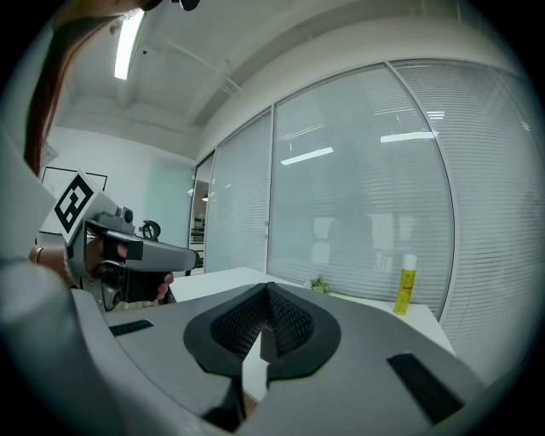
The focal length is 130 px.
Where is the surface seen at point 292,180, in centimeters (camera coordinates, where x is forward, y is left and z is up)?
(85.2, -13.5, 25.9)

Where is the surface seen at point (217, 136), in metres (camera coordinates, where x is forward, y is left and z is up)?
(1.766, 0.879, 1.299)

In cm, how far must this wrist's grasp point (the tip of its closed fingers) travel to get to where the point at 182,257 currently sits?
9.2

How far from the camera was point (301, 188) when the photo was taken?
2.640ft

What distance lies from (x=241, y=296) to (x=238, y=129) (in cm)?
180.0

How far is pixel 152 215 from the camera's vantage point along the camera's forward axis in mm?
1684

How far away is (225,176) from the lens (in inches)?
56.76

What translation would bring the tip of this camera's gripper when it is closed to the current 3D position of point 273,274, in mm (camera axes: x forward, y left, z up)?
(751, -14, -343)

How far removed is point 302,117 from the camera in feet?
2.774

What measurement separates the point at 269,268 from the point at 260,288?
85.1cm

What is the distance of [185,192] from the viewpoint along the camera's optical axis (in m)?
2.121

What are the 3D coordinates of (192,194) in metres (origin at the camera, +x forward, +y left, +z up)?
(2.222, 1.549, 0.450)

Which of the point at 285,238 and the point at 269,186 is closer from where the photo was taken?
the point at 285,238

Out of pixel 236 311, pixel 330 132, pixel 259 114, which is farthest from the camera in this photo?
pixel 259 114

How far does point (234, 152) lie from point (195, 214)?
1499mm

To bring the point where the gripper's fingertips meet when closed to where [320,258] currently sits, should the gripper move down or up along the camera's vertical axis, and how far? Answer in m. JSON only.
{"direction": "down", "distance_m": 0.173}

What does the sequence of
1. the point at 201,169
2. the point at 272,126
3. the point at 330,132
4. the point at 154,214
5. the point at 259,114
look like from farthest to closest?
the point at 201,169 → the point at 154,214 → the point at 259,114 → the point at 272,126 → the point at 330,132

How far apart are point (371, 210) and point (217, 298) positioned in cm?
70.3

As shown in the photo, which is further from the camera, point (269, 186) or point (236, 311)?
point (269, 186)

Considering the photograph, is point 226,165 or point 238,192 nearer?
point 238,192

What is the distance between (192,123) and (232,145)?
1800 mm

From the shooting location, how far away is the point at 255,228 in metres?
1.012

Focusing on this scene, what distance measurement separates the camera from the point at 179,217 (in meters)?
2.026

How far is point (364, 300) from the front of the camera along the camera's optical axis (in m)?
0.484

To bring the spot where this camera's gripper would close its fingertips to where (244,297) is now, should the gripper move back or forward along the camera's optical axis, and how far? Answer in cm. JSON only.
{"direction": "back", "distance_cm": 2.6}

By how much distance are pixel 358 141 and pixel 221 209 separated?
1.370 meters

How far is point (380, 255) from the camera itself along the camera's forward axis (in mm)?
490
